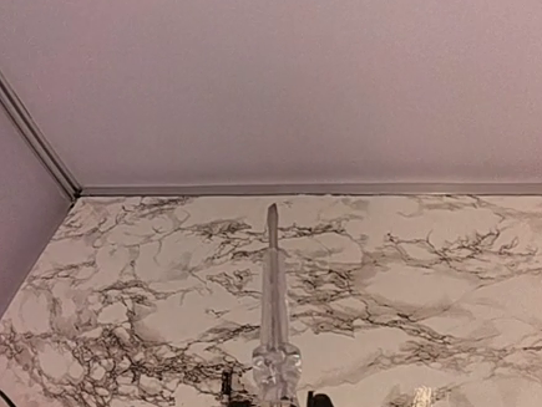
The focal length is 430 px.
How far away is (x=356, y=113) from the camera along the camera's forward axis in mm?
565

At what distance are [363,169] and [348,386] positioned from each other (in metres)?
0.326

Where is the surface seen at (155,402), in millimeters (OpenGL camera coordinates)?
(-141, -244, -475)

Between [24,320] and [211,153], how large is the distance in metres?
0.440

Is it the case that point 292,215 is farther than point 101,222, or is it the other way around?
point 101,222

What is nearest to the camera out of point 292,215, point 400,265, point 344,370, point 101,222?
point 344,370

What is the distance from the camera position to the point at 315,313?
0.504 meters

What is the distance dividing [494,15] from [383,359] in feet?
1.314

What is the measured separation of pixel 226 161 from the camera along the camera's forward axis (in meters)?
0.709

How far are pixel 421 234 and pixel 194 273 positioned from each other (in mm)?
320

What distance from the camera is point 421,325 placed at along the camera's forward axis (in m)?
0.448

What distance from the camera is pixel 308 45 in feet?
1.683

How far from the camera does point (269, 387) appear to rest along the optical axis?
9.3 cm

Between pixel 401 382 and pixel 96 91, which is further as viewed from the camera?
pixel 96 91

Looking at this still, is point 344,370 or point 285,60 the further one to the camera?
point 285,60

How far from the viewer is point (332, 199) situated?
630mm

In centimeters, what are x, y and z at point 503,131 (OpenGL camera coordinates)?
(30.8, 9.5, -50.6)

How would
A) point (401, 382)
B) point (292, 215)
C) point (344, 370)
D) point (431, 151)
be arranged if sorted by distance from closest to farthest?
point (401, 382)
point (344, 370)
point (431, 151)
point (292, 215)

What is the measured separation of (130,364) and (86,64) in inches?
18.65

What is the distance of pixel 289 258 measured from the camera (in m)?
0.575

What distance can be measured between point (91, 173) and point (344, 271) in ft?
1.952

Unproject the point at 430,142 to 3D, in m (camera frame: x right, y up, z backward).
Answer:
(0.219, 0.083, -0.559)

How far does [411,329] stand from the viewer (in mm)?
450
